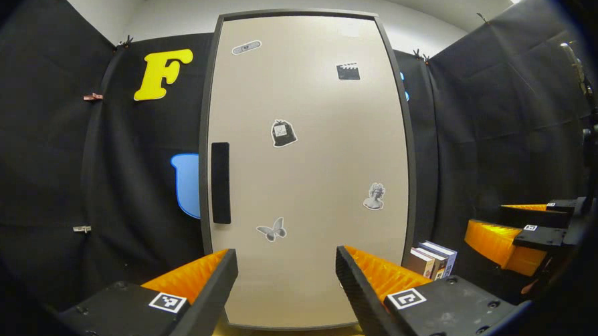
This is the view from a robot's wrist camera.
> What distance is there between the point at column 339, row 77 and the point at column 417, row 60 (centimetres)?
About 119 centimetres.
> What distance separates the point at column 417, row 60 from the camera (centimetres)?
About 109 centimetres.
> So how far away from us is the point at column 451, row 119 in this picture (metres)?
About 1.03 metres.
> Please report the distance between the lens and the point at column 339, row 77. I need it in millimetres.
About 364 millimetres.
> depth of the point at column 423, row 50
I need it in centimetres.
About 112 centimetres.
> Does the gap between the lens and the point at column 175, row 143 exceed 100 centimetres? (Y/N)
N.
